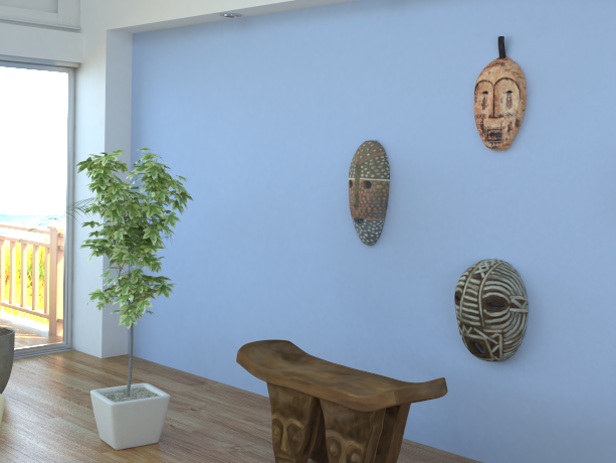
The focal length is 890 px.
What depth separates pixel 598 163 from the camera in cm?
361

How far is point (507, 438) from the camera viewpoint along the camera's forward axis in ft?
13.1

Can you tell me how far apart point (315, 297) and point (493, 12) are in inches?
71.8

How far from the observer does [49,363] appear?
5.98m

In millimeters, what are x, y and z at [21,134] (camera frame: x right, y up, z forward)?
(-1919, 654, 6081)

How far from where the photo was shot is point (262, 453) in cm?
422

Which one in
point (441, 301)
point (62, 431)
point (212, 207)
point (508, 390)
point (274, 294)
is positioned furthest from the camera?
point (212, 207)

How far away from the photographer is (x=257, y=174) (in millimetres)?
5200

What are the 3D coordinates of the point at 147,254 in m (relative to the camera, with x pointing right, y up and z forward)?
(-0.74, -0.10, 4.18)

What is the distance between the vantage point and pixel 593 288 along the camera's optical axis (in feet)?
12.0

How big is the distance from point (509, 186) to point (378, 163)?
0.76 m

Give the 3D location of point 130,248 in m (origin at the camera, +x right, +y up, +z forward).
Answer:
(-0.83, -0.08, 4.22)

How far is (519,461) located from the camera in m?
3.97

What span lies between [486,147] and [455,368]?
105 cm

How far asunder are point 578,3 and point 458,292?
4.43 feet

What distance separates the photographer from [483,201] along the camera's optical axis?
13.3 feet

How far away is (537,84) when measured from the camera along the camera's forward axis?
12.5 feet

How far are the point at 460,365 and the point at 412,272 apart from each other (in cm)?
51

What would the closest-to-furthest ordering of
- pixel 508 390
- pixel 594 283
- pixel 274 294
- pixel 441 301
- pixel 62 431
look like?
pixel 594 283 → pixel 508 390 → pixel 441 301 → pixel 62 431 → pixel 274 294

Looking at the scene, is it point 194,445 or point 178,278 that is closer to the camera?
point 194,445

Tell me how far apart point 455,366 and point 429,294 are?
0.36 meters

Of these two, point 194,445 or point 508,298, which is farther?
point 194,445
